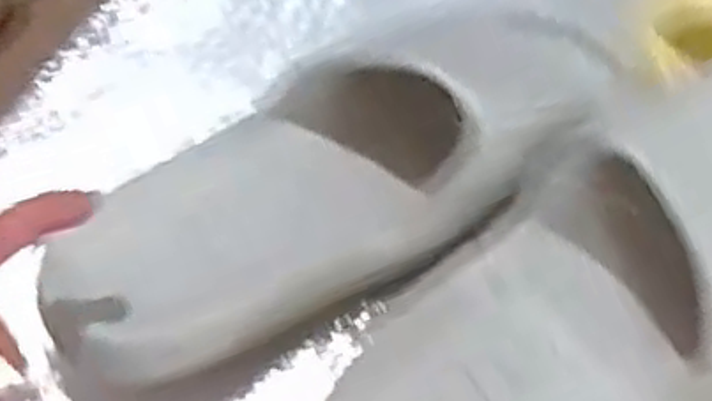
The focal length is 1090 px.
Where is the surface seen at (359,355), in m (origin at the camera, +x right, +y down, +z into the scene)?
(0.001, 0.063, 0.437)

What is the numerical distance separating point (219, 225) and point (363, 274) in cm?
6.2

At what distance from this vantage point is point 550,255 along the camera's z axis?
446mm

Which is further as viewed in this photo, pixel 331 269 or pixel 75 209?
pixel 331 269

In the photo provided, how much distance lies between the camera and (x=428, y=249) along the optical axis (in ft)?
1.484

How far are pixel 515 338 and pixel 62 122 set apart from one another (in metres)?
0.233

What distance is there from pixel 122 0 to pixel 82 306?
0.585 feet

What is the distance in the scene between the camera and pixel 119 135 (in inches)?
20.48

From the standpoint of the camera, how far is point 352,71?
0.479 m

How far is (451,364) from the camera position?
0.432 m

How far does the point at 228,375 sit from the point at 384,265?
7.7 cm

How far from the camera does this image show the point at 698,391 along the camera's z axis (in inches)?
17.50

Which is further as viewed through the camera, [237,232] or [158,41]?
[158,41]

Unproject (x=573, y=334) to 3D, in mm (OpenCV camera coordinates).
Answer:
(88, 55, 438)

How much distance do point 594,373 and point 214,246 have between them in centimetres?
16.2

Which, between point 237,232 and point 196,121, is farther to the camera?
point 196,121

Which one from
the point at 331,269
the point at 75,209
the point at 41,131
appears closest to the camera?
the point at 75,209

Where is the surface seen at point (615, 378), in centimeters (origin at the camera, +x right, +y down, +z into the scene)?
(10.6, 7.3, 43.6)

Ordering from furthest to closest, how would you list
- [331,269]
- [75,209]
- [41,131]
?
[41,131] > [331,269] > [75,209]

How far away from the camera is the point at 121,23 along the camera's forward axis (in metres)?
0.544

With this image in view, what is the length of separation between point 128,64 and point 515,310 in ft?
0.739

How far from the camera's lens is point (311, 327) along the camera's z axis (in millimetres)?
447

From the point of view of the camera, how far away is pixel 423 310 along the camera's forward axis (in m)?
0.442
